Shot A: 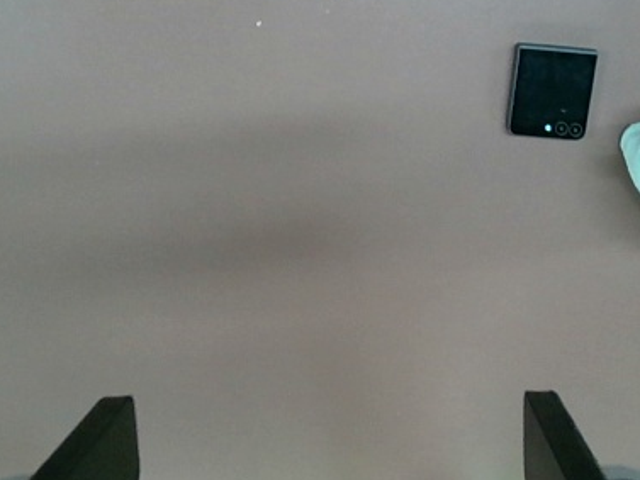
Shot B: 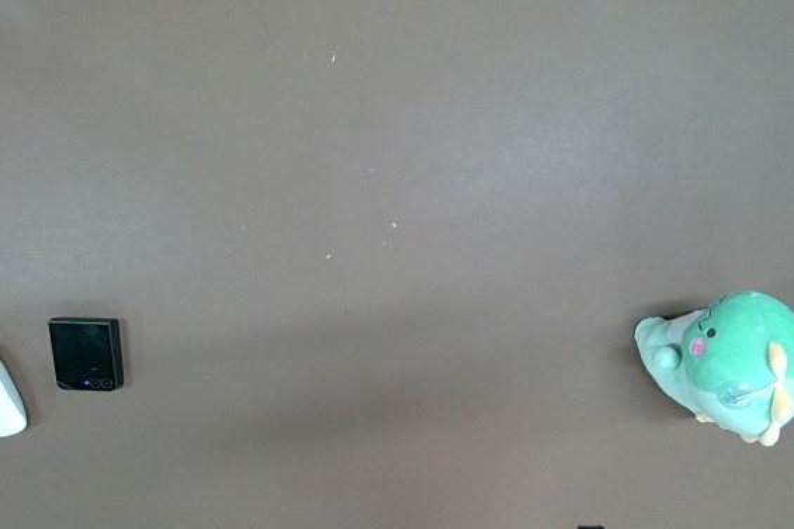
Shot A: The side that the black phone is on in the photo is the right.
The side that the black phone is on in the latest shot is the left.
